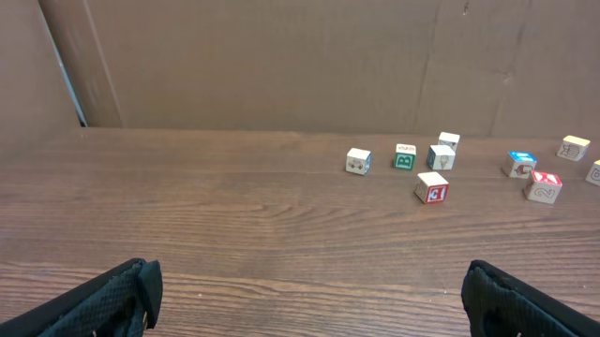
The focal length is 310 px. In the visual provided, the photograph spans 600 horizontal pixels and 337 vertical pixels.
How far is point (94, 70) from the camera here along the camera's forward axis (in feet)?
2.171

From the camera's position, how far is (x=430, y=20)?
0.515m

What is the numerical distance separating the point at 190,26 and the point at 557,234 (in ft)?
2.172

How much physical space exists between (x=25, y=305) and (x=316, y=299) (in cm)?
26.6

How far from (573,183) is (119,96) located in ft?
2.851

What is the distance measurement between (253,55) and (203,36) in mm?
103

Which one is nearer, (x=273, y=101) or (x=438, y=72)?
(x=438, y=72)

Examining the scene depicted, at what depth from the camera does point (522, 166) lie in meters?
0.450

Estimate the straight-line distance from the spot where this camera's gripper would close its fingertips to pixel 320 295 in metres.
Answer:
0.209

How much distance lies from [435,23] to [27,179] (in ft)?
2.342

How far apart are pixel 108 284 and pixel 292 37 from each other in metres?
0.561

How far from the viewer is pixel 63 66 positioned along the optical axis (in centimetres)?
66.4

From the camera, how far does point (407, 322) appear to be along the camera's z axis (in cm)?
26.0

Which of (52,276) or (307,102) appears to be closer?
(52,276)

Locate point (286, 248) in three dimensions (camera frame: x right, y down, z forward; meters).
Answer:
(-0.017, 0.088, 0.338)

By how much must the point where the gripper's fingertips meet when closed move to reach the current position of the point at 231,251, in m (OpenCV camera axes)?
(-0.077, 0.057, 0.241)

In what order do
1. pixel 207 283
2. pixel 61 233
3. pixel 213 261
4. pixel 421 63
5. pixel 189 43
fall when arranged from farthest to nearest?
pixel 189 43, pixel 421 63, pixel 61 233, pixel 213 261, pixel 207 283

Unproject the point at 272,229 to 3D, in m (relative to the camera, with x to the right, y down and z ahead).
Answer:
(-0.035, 0.073, 0.367)

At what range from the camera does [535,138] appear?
0.587 metres

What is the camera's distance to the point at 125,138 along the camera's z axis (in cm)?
61.0

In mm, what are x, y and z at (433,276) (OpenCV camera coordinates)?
(132, 108, 302)

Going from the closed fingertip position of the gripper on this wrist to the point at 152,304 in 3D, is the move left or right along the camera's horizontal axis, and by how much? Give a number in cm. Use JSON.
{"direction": "left", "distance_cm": 4.4}

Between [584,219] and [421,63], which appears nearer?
[584,219]

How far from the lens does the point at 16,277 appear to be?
306 millimetres

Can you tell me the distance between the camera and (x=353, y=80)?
1.921ft

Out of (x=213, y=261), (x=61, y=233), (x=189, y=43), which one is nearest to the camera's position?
(x=213, y=261)

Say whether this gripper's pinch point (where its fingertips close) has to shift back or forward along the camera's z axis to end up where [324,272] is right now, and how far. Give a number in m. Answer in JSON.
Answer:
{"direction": "forward", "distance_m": 0.213}
